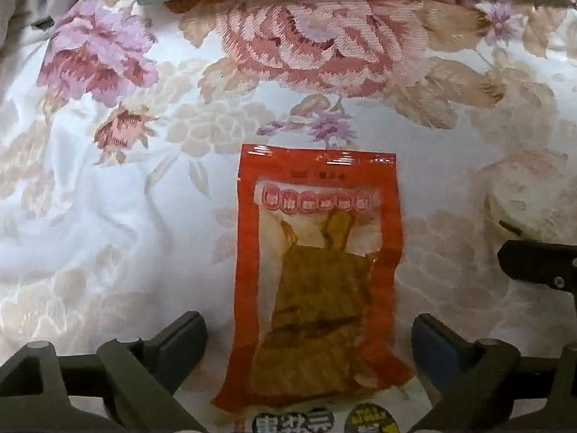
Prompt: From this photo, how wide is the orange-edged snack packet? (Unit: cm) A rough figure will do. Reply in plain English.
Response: The orange-edged snack packet is roughly 7 centimetres across.

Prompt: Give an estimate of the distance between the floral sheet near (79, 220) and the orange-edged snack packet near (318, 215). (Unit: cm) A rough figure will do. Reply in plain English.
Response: The real-world distance between the floral sheet near (79, 220) and the orange-edged snack packet near (318, 215) is approximately 12 centimetres.

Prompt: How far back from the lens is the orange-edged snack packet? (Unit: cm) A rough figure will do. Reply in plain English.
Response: The camera is separated from the orange-edged snack packet by 19 centimetres.

